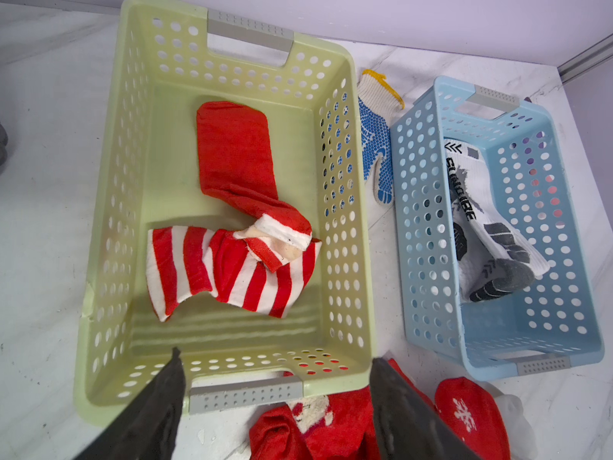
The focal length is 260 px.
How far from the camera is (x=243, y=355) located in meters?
0.243

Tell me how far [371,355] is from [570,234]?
0.323 meters

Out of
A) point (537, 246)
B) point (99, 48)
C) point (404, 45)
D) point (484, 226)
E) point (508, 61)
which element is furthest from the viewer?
point (508, 61)

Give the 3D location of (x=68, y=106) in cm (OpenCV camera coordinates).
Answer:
(-23.5, -11.4, 23.0)

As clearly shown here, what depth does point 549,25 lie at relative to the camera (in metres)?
0.488

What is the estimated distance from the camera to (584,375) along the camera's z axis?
0.441m

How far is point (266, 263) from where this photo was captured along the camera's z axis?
0.854ft

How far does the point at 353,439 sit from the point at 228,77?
0.366 m

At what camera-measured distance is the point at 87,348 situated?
14.6cm

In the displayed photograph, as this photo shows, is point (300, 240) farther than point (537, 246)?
No

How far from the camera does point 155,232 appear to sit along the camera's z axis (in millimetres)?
232

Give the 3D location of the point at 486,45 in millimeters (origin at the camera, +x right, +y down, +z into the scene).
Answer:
(323, -314, 499)

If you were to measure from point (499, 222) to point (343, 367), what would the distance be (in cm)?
28.5

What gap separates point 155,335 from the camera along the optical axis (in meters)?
0.228

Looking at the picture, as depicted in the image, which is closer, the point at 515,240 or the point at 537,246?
the point at 515,240

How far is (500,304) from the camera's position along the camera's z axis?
1.306 ft

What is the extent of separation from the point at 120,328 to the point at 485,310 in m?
0.440

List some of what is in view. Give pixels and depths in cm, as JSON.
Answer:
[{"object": "green basket", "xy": [118, 199], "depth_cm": 18.4}, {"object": "blue basket", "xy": [417, 239], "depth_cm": 31.4}]
